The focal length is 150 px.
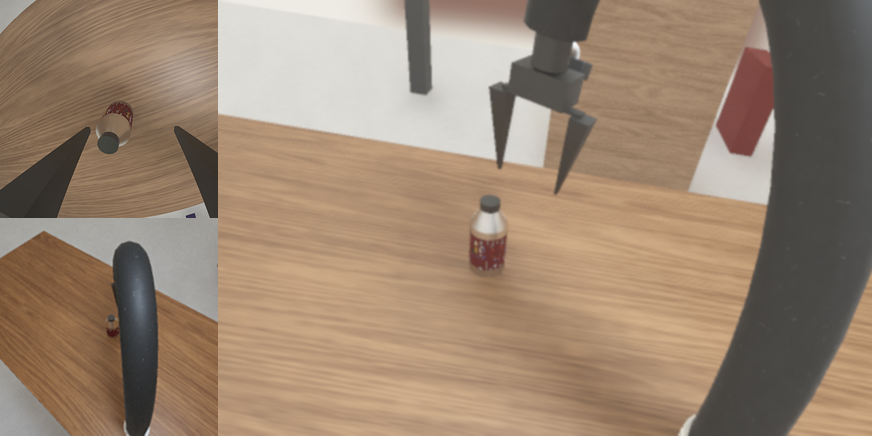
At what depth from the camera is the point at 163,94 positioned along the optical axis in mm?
283

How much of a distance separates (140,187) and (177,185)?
0.11 m

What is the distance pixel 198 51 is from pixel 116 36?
6.68 inches

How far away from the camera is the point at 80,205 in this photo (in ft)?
1.56

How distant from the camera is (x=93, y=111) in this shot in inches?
12.93

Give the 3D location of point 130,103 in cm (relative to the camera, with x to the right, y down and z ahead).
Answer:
(4.5, -1.1, 30.5)

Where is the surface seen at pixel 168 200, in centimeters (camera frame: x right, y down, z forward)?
(18.1, 29.7, 38.1)

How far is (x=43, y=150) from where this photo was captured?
0.41 m

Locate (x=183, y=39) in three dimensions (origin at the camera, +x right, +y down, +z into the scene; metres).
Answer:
(0.142, -0.138, 0.238)

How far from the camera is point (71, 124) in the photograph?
1.159ft

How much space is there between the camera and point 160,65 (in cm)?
26.6

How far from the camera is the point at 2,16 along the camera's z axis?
119.7 centimetres

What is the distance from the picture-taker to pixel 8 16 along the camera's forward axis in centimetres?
118.5

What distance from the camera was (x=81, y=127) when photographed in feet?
1.14

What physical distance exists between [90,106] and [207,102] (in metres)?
0.26

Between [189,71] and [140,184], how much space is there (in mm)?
327
